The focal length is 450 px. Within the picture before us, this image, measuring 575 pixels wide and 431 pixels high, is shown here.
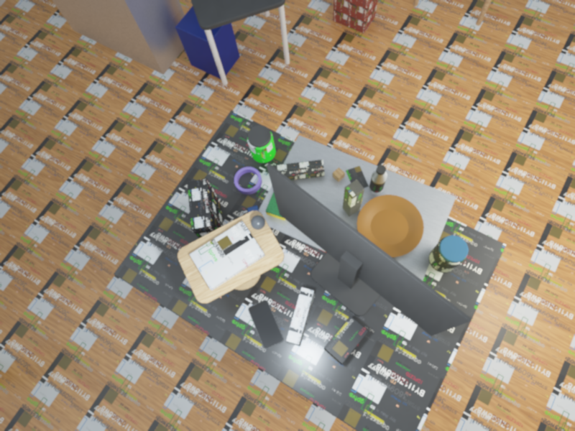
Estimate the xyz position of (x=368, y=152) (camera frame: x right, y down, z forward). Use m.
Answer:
(0.427, -0.332, 2.356)

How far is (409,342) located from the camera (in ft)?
4.507

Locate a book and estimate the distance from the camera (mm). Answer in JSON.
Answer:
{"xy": [226, 255], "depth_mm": 1283}

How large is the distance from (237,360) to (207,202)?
97.9cm

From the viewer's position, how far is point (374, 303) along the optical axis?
1421 mm

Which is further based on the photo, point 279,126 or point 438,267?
point 279,126

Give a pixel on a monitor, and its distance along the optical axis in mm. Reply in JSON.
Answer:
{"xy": [361, 257], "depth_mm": 1153}

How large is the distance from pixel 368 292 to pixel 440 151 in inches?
47.23

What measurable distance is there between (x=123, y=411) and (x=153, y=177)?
45.47 inches

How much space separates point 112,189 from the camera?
239.4cm

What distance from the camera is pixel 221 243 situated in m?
1.297

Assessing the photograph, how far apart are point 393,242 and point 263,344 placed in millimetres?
536

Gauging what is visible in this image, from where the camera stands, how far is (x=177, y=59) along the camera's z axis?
265.6 centimetres

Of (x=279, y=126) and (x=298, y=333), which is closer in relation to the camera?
(x=298, y=333)

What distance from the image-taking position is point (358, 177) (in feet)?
5.159

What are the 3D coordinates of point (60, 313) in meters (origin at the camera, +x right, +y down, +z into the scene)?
(-1.112, 0.480, 2.183)

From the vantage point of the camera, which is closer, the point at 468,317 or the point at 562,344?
the point at 468,317

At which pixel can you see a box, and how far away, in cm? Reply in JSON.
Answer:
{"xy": [300, 317], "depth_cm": 133.4}

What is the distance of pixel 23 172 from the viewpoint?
247.2 centimetres

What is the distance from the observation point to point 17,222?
236.9cm
